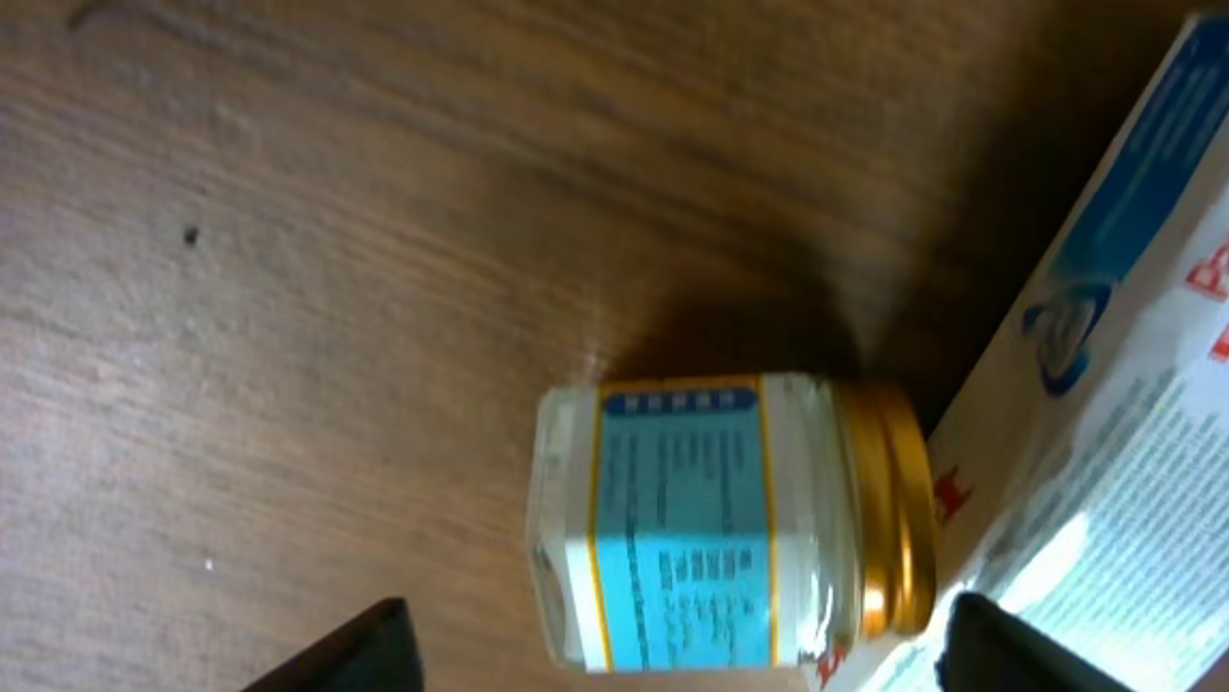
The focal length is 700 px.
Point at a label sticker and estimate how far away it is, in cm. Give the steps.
Location: (681, 495)
Edge pixels: (676, 384), (687, 666)
Span in pixels = sqrt((687 - 676)^2 + (666 - 384)^2) = 282 px
True span ≈ 3.6 cm
Distance = focal length * true span / span in pixels = 700 * 3.6 / 282 = 8.9 cm
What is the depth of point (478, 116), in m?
0.101
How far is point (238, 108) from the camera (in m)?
0.100
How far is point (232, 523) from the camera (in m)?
0.130
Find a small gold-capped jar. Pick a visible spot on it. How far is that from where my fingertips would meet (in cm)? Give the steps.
Where the fingertips would meet: pixel (682, 633), depth ≈ 9.5 cm
Small gold-capped jar: pixel (735, 523), depth ≈ 8.2 cm
Forward = object depth - fingertip depth = 8.2 - 9.5 = -1.3 cm
Right of the fingertips ≈ 0.6 cm
Down from the fingertips ≈ -1.8 cm
Distance = sqrt(forward^2 + right^2 + down^2) = sqrt((-1.3)^2 + 0.6^2 + (-1.8)^2) = 2.3 cm
